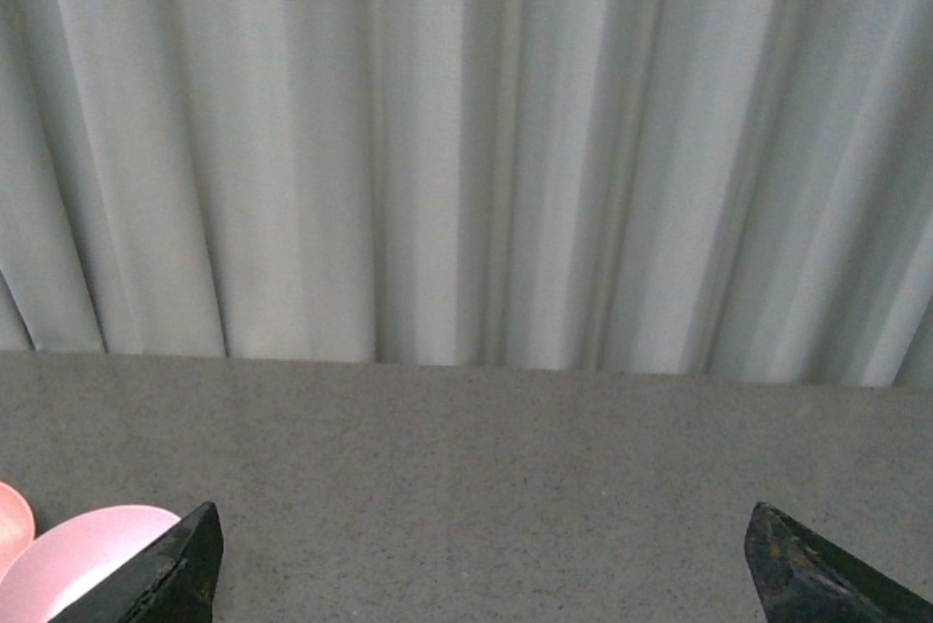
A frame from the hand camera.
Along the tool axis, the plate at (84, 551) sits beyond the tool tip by 0.251 m.
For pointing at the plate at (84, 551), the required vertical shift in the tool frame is down.
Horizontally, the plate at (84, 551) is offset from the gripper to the left.
